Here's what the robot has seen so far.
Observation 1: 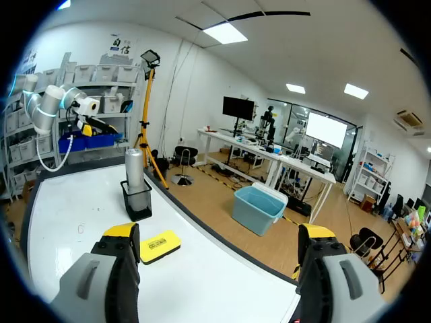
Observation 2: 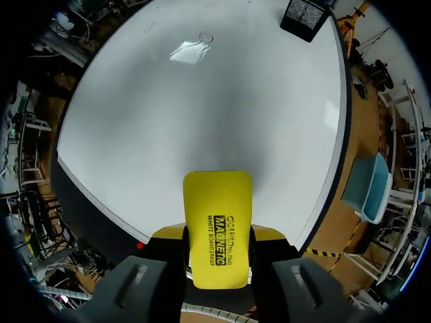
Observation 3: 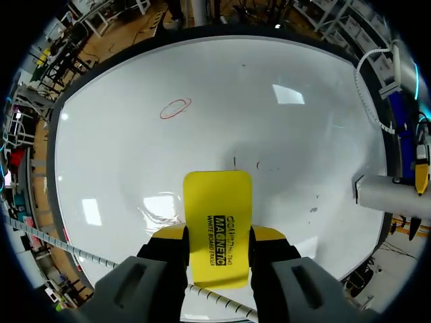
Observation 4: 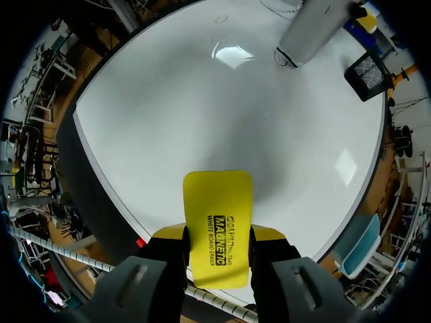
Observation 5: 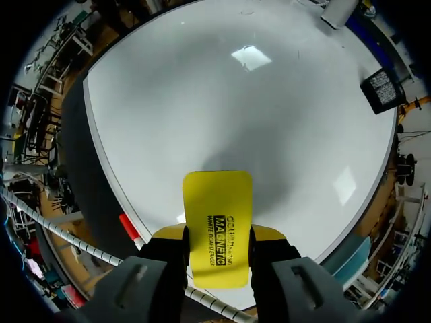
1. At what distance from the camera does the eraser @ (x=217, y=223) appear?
0.09 m
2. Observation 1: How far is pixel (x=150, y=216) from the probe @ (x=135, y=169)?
0.16 m
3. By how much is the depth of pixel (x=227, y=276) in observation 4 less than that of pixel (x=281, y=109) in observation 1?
5.06 m
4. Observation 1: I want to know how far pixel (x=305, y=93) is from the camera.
3.84 m
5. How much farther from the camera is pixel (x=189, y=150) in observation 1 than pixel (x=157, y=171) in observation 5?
1.71 m
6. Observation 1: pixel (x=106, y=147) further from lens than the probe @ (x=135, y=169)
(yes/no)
yes
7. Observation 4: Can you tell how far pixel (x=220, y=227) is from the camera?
0.09 m
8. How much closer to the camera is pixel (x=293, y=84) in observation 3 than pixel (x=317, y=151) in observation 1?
1.53 m
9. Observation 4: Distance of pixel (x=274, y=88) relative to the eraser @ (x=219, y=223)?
0.18 m
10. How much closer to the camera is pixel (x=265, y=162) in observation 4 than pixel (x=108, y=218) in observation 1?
0.14 m
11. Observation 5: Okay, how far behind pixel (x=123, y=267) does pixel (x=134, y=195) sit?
0.11 m
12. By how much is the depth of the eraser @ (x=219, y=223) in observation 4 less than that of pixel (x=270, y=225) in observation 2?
0.08 m
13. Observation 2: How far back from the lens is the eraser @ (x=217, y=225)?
0.09 m
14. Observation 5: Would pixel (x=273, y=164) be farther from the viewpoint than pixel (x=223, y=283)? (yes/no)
yes
